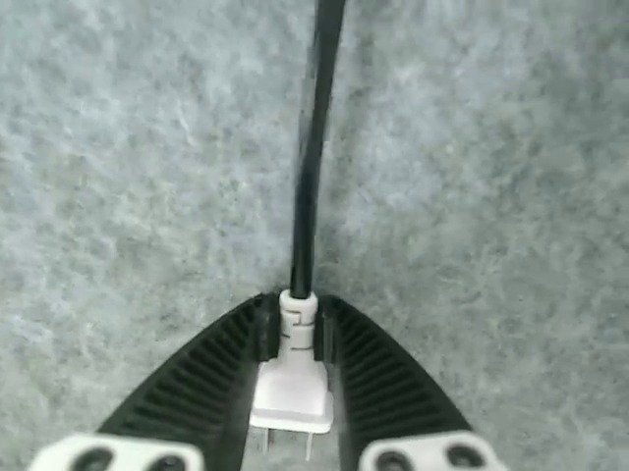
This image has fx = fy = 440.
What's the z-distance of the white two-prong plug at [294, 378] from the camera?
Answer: 119mm
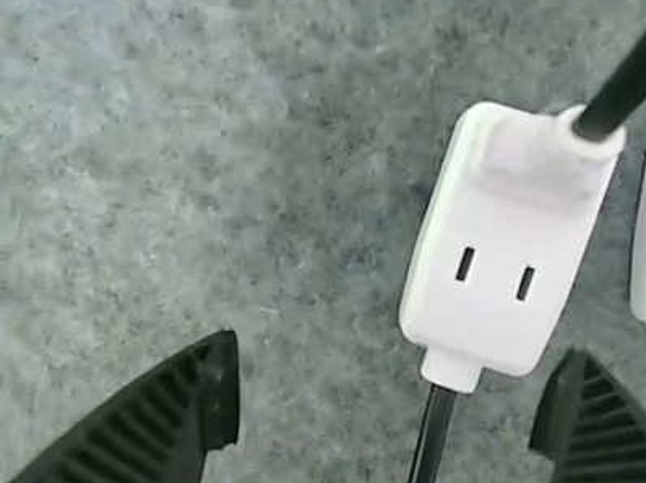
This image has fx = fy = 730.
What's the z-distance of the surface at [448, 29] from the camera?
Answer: 160mm
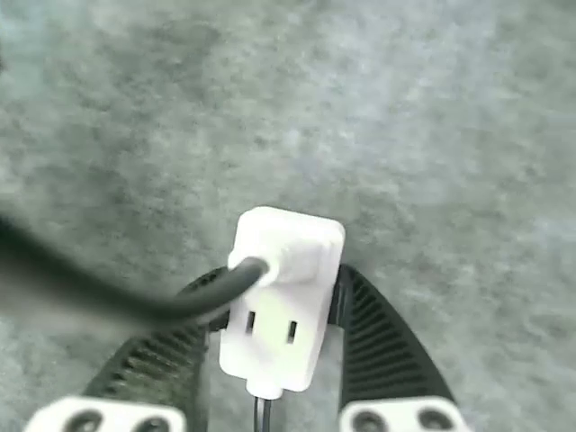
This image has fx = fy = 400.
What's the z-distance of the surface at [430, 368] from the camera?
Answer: 85mm
